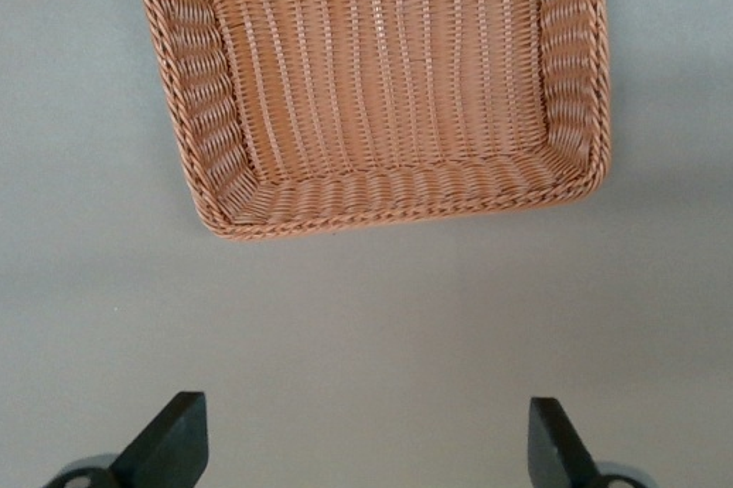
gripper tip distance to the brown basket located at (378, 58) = 37.6 cm
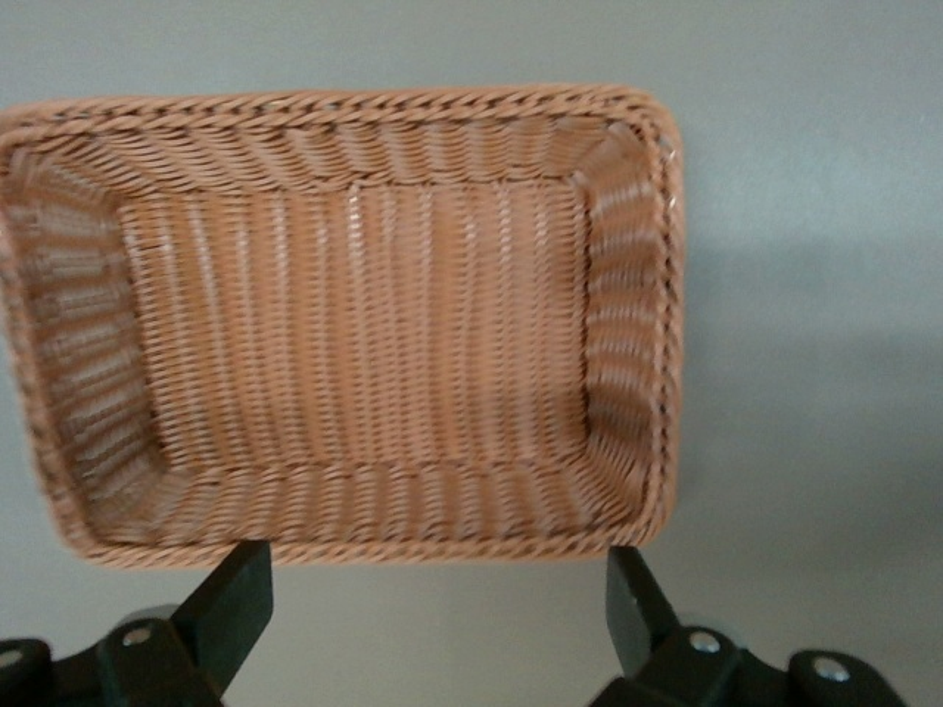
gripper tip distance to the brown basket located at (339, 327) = 21.5 cm
